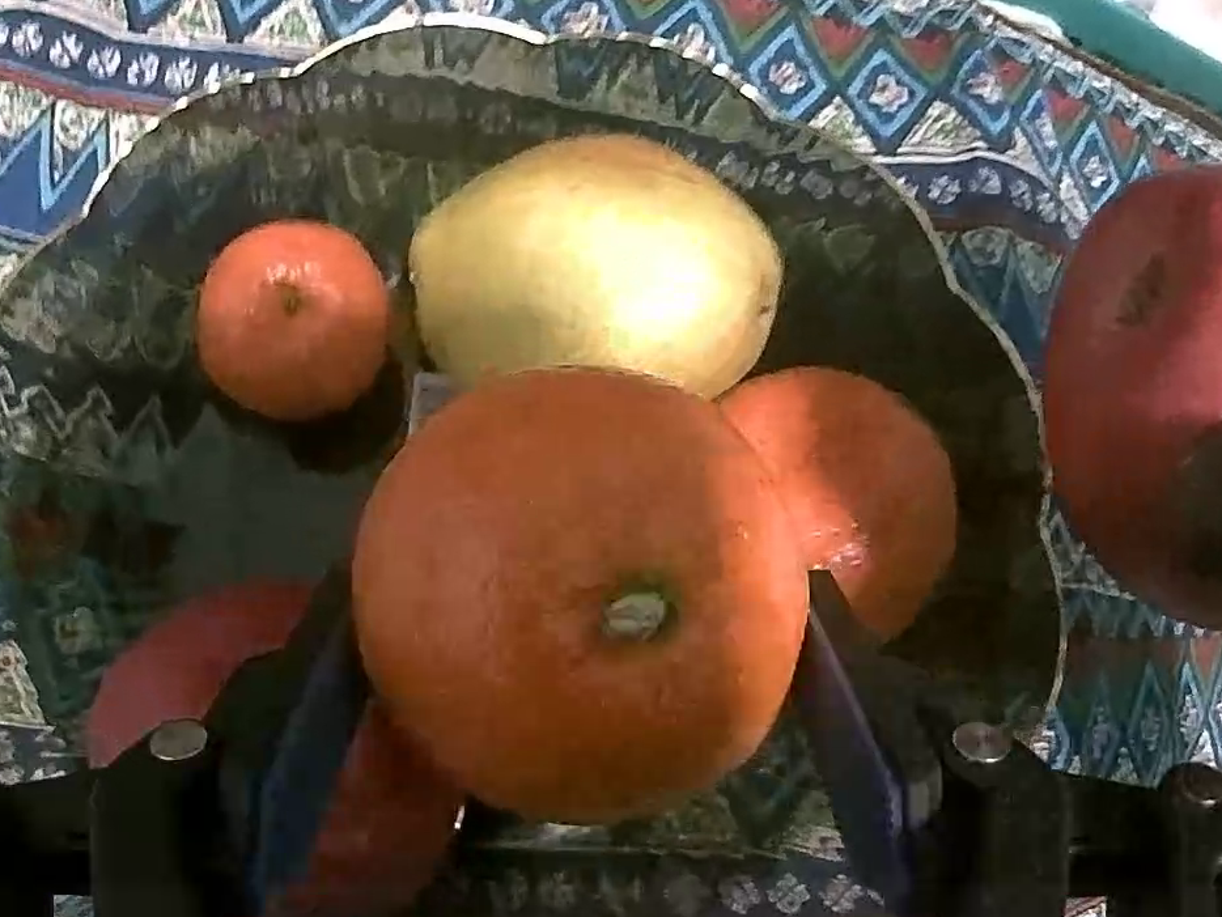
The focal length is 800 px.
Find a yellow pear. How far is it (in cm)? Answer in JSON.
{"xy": [594, 266], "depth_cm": 15.6}
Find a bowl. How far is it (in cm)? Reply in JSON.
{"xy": [58, 331], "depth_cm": 17.1}
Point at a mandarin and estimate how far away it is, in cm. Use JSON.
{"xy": [293, 318], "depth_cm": 16.1}
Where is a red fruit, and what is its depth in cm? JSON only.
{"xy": [189, 658], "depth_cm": 10.9}
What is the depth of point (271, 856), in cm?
6.4
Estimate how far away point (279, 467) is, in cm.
19.1
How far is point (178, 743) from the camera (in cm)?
7.0
